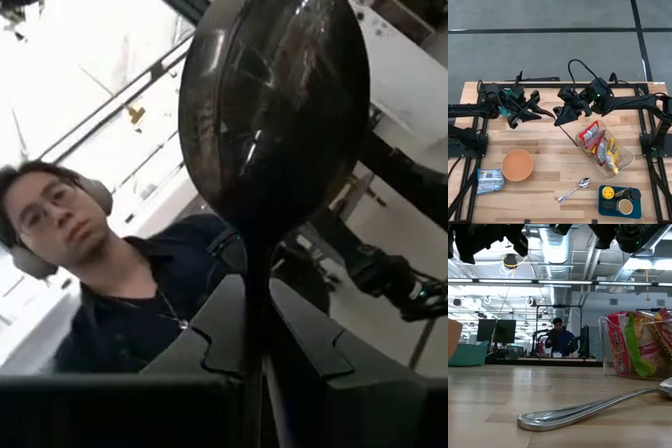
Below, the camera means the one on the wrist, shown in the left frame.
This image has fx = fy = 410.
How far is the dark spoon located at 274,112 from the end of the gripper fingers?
0.048 m

